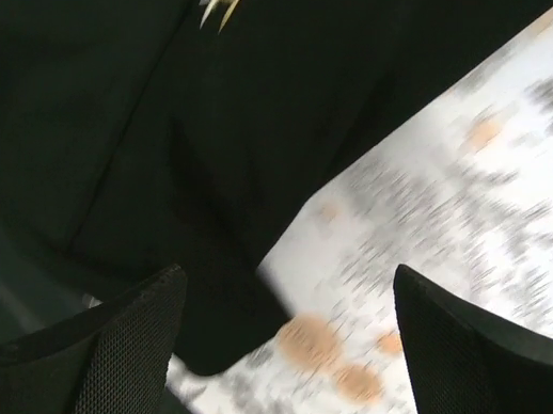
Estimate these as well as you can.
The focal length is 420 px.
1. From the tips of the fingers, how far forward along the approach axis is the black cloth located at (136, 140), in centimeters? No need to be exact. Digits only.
12
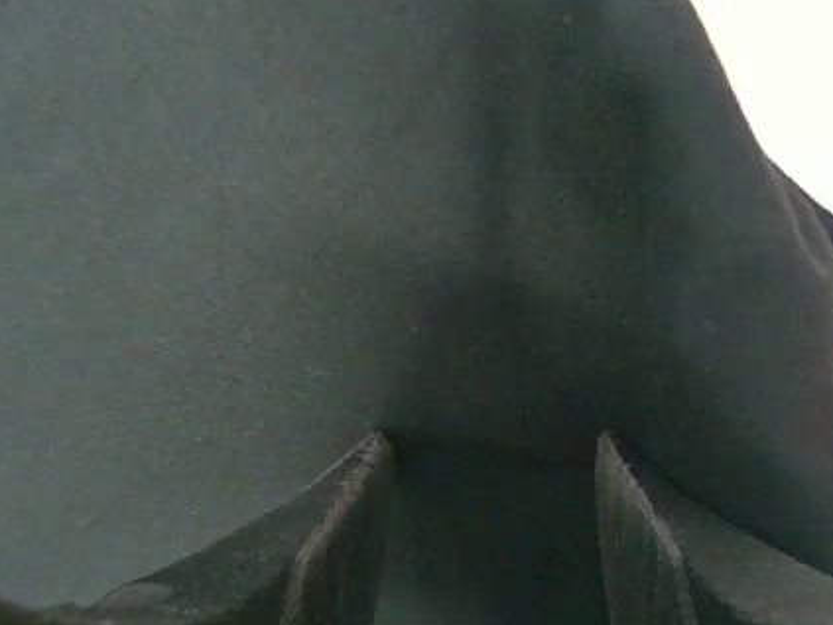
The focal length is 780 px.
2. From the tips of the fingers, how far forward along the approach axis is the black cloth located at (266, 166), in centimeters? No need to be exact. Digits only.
4
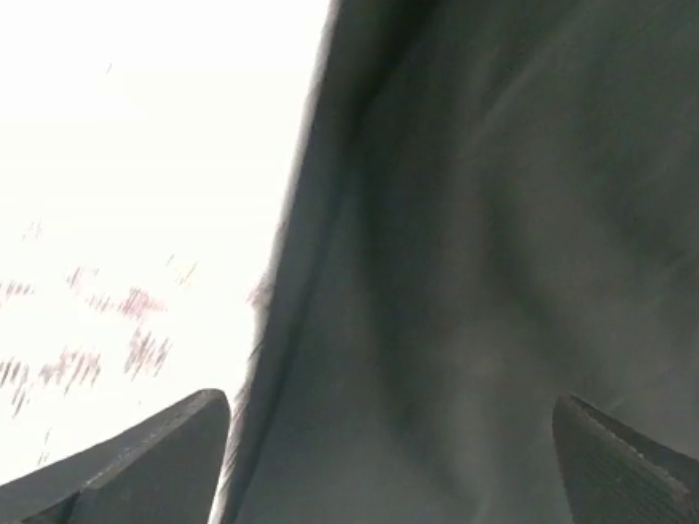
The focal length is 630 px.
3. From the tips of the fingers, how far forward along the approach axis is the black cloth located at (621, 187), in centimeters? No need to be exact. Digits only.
6
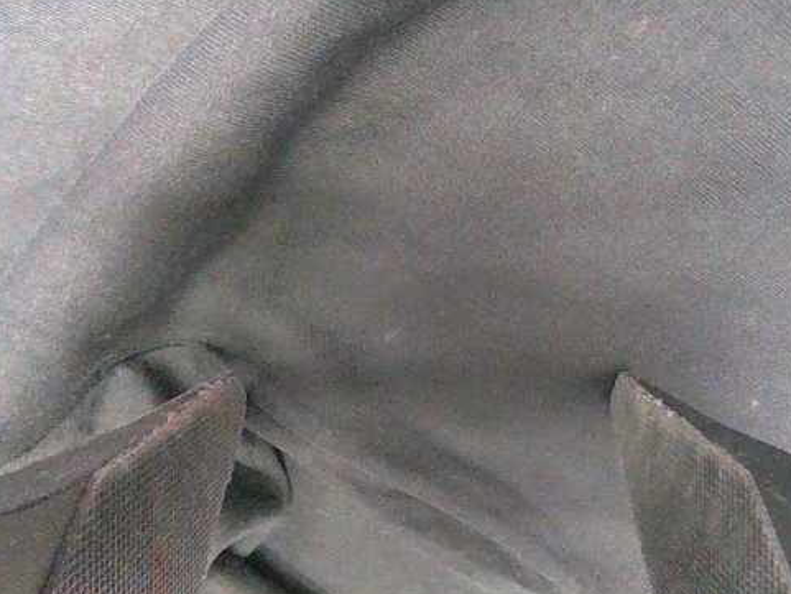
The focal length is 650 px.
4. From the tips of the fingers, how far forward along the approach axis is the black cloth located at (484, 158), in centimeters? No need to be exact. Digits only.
2
